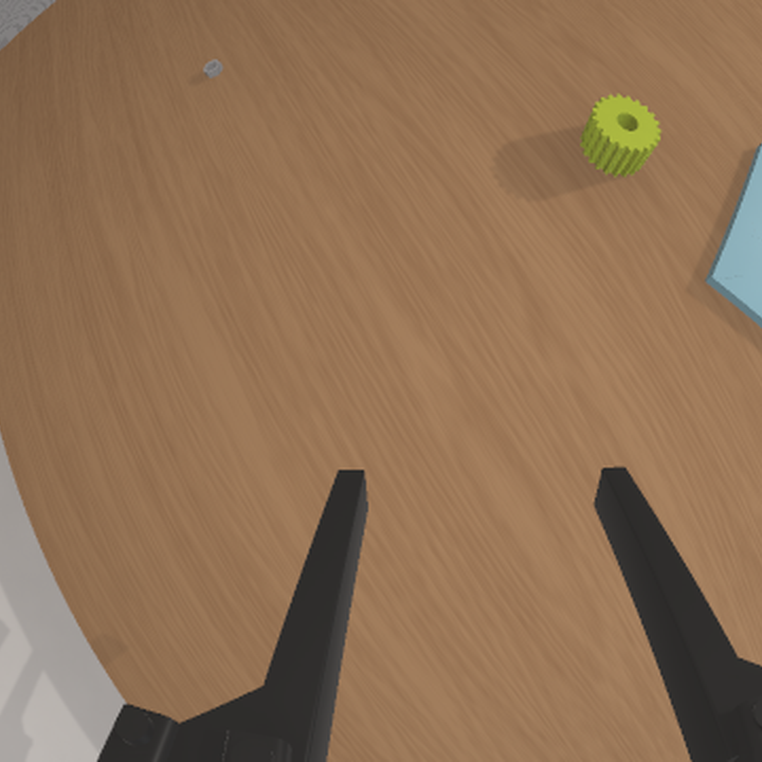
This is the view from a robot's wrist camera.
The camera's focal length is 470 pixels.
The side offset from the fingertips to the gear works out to 6.6 centimetres to the right.
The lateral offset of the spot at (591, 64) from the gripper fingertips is 7.3 centimetres to the right.
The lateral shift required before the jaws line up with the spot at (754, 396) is 13.5 centimetres to the right.
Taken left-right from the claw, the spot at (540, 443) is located 3.1 centimetres to the right.
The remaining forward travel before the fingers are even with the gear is 12.1 centimetres.
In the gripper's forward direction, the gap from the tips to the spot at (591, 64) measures 17.5 centimetres.
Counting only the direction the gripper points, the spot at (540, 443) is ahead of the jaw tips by 7.9 centimetres.
